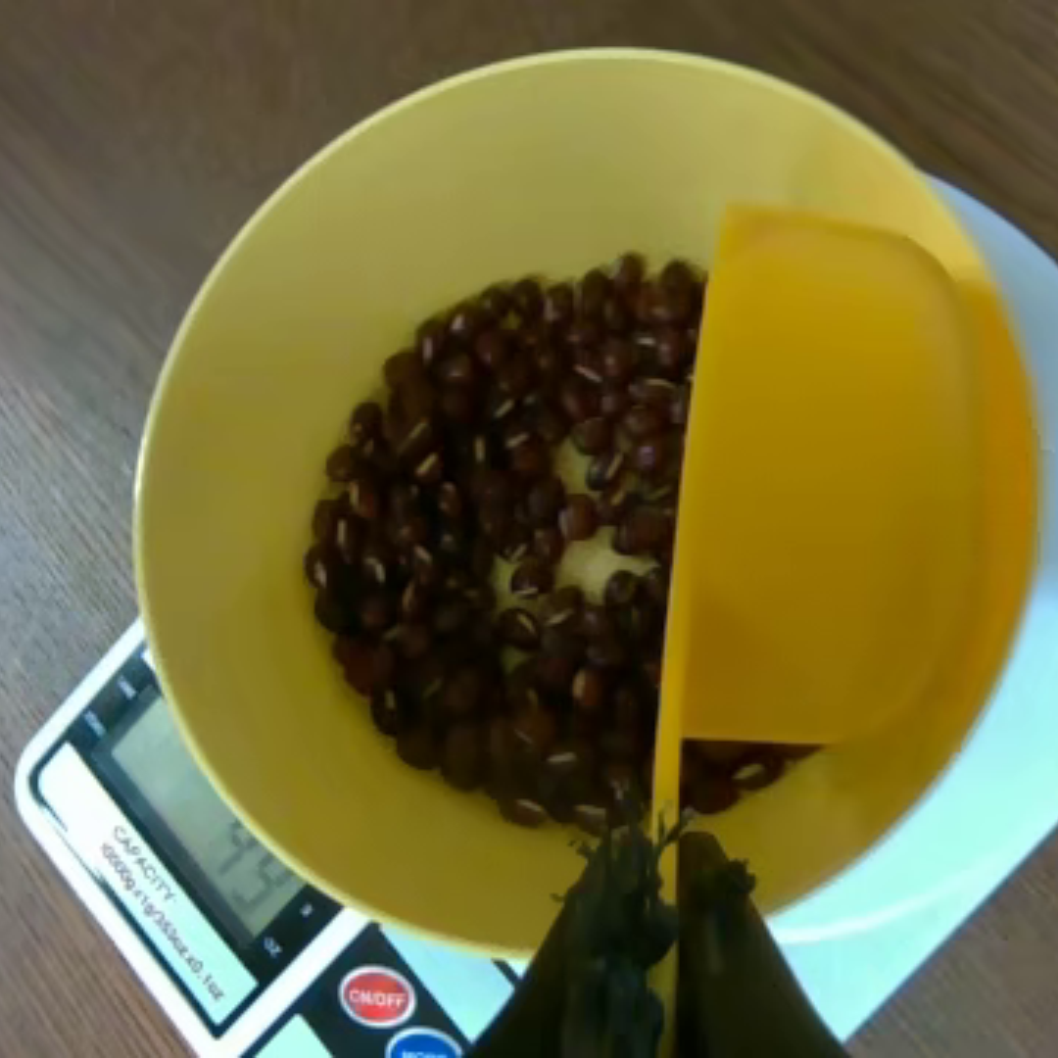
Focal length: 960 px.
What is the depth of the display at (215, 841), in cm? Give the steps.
True size ≈ 4.9 cm
Opposite edges: (129, 726), (272, 916)
Size in the image = √((272 − 129)² + (916 − 726)²) = 238 px
Distance from the camera = focal length × true size ÷ size in the image = 960 × 4.9 ÷ 238 = 19.8 cm
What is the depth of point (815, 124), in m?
0.134
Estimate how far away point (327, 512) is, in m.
0.155
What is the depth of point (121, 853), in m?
0.192
